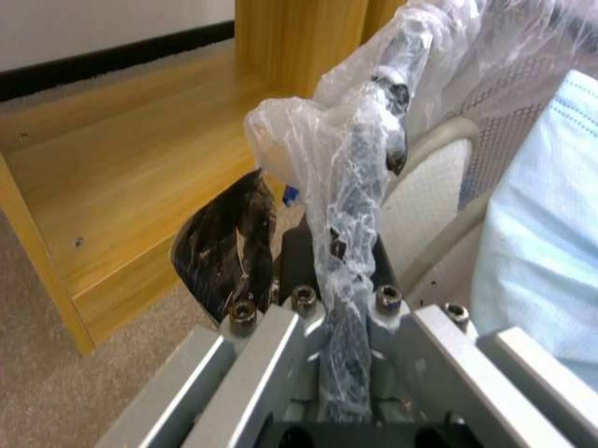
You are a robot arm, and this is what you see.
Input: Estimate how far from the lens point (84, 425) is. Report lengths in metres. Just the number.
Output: 0.382
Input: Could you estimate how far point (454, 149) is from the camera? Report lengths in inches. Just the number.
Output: 6.4
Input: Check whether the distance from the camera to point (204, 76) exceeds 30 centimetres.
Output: Yes
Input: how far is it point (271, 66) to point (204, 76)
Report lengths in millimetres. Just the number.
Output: 173
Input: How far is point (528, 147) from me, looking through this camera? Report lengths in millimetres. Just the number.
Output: 139
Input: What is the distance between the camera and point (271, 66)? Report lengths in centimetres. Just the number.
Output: 79.4
